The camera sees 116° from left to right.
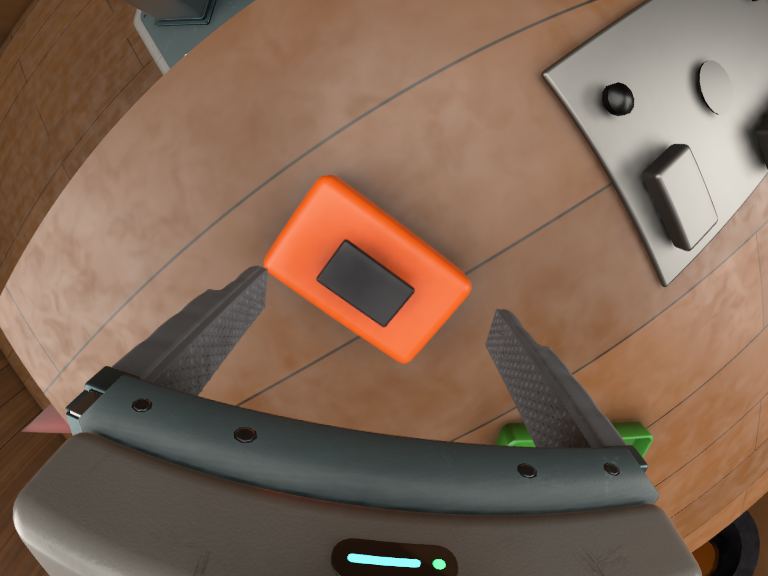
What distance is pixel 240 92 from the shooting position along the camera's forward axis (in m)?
0.241

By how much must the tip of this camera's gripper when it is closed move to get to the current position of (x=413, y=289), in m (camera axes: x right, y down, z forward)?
(0.021, -0.010, 0.028)

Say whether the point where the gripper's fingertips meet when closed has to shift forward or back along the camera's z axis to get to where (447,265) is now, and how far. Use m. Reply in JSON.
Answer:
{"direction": "forward", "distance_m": 0.044}

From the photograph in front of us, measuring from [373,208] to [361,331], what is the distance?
0.280ft

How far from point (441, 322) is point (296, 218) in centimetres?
12.2

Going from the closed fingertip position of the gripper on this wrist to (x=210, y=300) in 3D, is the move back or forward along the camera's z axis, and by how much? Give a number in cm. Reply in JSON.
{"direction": "back", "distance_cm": 6.3}

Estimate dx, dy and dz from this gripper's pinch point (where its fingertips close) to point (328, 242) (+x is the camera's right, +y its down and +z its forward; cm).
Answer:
(-3.4, -4.1, 3.5)

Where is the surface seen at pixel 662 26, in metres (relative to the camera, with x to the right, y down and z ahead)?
(0.238, -0.224, 0.205)

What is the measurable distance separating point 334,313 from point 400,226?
0.245 feet

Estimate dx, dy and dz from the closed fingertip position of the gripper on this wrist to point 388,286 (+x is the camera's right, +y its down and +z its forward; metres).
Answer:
(0.005, -0.012, 0.027)

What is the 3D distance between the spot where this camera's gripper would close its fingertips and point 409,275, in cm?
5.0

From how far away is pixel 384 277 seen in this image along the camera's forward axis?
0.233 meters

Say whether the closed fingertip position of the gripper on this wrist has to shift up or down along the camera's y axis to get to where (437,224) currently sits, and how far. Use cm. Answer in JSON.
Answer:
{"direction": "up", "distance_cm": 5.8}

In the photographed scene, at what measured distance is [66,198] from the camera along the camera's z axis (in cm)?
26.2

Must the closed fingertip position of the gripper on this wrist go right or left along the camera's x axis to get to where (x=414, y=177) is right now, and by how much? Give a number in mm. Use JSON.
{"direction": "right", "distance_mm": 24}

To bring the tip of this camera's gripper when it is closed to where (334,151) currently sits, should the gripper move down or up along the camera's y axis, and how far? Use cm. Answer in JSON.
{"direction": "up", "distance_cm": 10.9}

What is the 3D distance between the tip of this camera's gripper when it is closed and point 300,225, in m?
0.080

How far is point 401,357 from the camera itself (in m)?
0.270

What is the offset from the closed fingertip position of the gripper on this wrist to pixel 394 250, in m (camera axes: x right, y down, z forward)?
(0.009, -0.036, 0.037)

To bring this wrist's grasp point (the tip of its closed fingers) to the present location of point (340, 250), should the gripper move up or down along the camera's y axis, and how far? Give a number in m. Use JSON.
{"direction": "up", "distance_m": 0.034}
